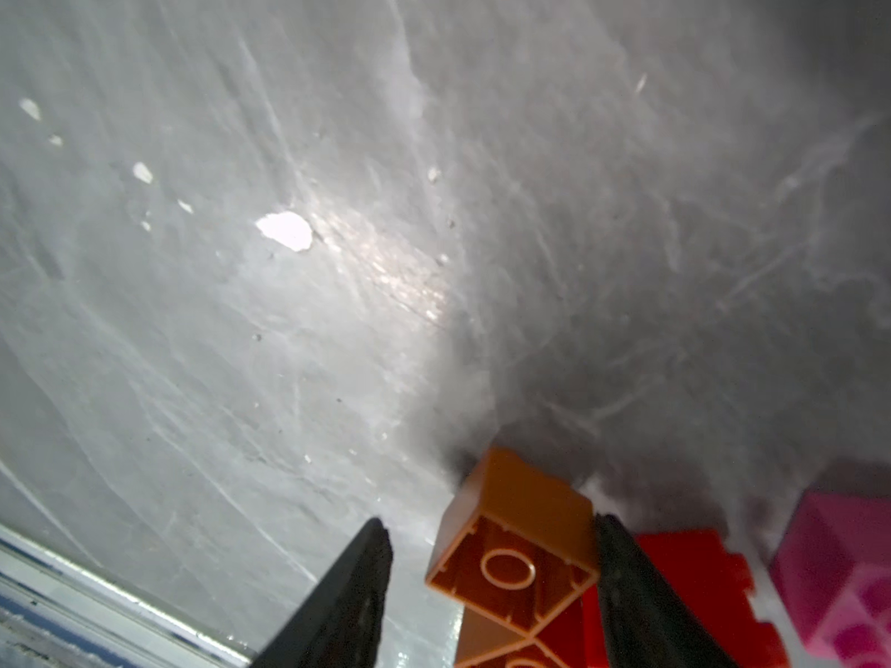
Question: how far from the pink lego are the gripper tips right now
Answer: approx 0.084 m

